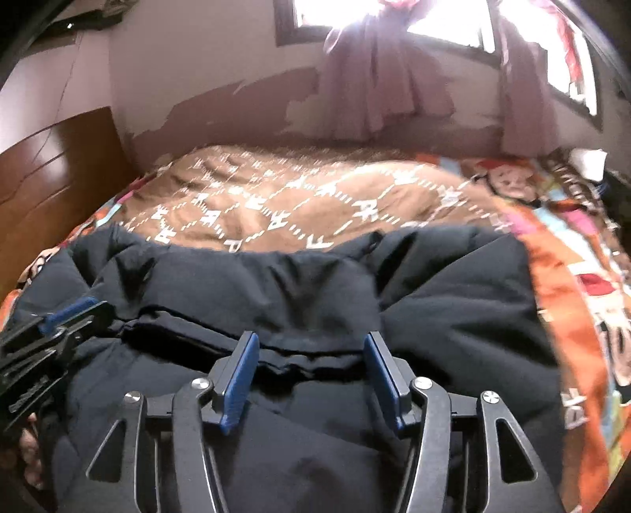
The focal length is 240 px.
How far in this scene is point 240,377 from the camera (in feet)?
0.285

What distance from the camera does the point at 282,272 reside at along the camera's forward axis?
15.9cm

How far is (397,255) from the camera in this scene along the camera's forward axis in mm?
168

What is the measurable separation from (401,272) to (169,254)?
171 millimetres

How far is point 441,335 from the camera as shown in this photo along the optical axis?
10.9 cm

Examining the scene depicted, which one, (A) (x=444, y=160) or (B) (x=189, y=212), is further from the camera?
(A) (x=444, y=160)

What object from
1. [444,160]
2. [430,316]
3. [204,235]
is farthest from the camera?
[444,160]

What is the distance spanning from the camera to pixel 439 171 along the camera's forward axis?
280 millimetres

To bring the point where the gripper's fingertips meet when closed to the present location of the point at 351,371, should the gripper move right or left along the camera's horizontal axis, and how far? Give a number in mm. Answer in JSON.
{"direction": "right", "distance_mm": 20}

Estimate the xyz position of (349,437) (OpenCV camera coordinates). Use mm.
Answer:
(17, 74, 92)

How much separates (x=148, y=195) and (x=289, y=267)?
60.3cm

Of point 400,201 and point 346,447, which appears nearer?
point 346,447

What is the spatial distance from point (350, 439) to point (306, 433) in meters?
0.020

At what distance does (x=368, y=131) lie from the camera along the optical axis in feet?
2.249

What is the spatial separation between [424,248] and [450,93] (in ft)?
2.931

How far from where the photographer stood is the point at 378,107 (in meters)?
0.629

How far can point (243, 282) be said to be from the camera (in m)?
0.149

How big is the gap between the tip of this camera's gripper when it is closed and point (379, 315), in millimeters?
42

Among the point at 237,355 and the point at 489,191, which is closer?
the point at 237,355

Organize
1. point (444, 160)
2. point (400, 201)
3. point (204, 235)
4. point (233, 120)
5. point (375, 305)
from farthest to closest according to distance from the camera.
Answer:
1. point (233, 120)
2. point (444, 160)
3. point (204, 235)
4. point (400, 201)
5. point (375, 305)

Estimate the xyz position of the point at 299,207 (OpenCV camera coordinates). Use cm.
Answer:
(-1.6, -8.3, 29.5)

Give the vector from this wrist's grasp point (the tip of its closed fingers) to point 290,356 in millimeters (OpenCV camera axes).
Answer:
(-13, 10, 2)

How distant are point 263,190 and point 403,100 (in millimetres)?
624

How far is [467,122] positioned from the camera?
0.650 m

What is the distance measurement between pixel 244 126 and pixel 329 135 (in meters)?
0.356

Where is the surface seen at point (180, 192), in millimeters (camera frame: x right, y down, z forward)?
(-319, -198, 502)

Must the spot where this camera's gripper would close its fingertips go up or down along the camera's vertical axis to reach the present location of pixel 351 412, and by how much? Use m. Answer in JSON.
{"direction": "down", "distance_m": 0.030}
